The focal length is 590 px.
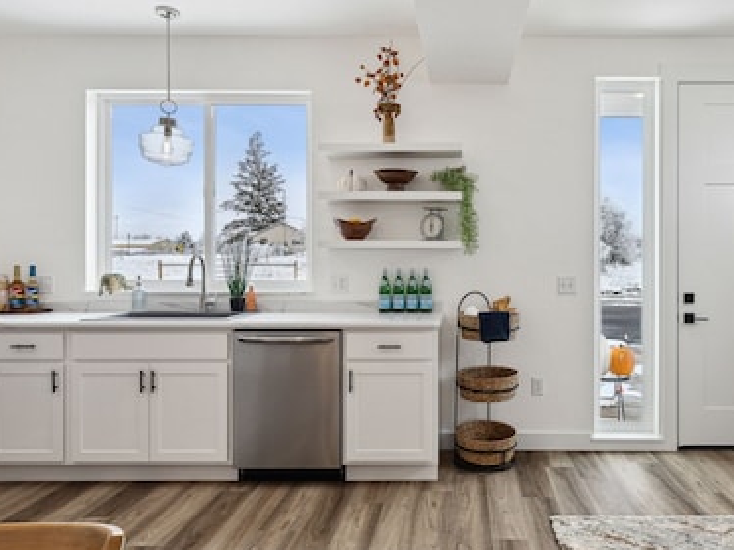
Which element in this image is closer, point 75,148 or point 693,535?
point 693,535

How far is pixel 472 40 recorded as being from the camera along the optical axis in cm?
309

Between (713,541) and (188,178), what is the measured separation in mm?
3843

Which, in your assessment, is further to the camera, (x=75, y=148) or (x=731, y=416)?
(x=75, y=148)

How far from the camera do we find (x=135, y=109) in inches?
173

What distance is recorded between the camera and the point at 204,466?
368 cm

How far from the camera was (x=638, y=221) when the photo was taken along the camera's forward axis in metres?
3.90

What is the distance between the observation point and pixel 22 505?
3516 mm

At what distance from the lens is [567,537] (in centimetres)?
264

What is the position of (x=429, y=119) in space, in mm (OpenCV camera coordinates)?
(434, -1060, 3941)

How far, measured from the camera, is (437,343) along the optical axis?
3.42 metres

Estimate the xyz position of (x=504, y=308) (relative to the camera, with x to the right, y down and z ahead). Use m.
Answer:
(0.88, 0.21, 3.65)

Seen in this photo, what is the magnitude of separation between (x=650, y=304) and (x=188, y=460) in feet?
10.2

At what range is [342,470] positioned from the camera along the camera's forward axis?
3.56 metres

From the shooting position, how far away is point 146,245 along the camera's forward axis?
4383 mm

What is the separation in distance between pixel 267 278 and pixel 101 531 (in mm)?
2953

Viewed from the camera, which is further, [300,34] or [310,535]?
[300,34]

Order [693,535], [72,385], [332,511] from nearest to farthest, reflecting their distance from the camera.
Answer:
[693,535], [332,511], [72,385]

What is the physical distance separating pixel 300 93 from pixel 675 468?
11.4ft

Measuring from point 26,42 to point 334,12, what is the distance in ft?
7.19

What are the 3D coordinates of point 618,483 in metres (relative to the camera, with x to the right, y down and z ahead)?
(1.45, 1.21, 3.24)

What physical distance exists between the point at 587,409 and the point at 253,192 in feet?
8.95

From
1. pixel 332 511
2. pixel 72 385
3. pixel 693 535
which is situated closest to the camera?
pixel 693 535
